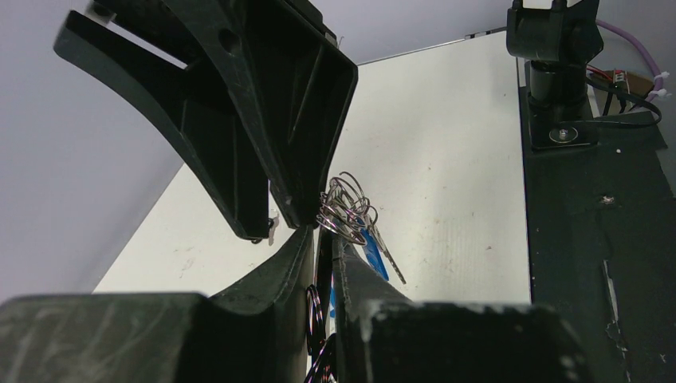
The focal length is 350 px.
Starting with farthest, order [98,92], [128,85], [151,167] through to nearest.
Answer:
1. [151,167]
2. [98,92]
3. [128,85]

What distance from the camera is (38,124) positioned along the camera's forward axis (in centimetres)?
59.6

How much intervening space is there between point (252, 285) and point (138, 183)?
0.794 metres

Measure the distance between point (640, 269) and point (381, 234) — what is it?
25.8cm

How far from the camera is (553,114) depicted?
448 mm

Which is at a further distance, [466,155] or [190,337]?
[466,155]

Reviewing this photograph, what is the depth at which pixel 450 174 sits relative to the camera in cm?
46.8

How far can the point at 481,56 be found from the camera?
61.3 centimetres

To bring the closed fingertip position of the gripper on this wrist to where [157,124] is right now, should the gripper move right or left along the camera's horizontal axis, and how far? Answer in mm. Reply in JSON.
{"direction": "left", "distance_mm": 77}

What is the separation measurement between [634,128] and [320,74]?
0.427 metres

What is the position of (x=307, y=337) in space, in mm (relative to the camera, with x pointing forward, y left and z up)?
(93, 8, -38)

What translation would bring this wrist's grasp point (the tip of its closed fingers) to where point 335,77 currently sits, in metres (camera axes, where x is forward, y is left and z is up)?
(0.014, -0.005, 0.073)

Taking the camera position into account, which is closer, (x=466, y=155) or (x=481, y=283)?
(x=481, y=283)

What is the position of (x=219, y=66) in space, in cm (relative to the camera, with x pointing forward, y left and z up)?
(12.5, 4.2, 4.7)

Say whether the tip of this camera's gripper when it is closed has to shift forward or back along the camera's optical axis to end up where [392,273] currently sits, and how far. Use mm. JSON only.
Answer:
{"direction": "forward", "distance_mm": 258}

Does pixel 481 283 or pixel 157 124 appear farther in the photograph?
pixel 481 283

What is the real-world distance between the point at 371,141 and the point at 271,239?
23.1cm

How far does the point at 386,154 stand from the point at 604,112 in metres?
0.288

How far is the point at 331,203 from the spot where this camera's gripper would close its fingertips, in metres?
0.015

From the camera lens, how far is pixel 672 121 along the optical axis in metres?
0.387

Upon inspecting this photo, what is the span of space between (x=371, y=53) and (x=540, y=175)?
54.3cm

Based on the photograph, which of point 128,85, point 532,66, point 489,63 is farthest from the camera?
point 489,63

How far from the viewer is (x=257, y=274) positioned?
0.091 metres

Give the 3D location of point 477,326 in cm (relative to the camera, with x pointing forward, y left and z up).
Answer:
(3.1, -1.3, -1.2)

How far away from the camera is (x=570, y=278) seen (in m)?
0.325

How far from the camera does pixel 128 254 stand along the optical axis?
25.99 inches

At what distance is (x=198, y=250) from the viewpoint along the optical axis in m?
0.580
